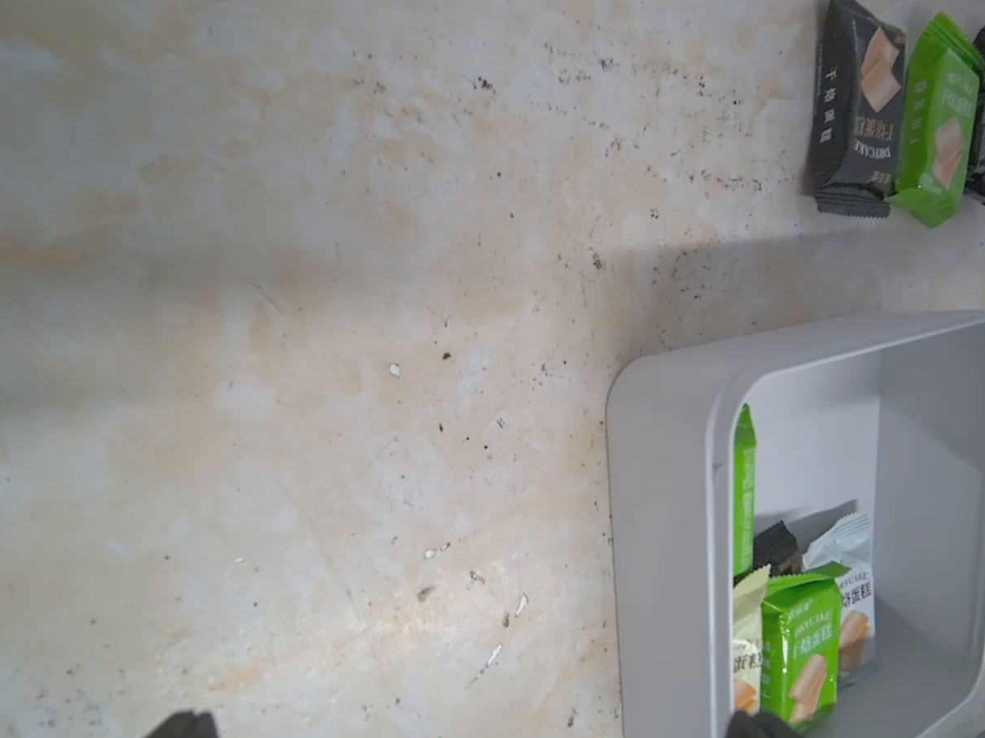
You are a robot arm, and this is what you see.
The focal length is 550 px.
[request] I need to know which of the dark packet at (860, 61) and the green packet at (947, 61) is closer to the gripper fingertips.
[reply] the dark packet
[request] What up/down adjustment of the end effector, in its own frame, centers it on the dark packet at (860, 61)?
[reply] up by 10.3 cm
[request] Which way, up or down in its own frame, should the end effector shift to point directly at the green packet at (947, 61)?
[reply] up
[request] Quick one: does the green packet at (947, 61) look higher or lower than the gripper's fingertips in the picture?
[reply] higher
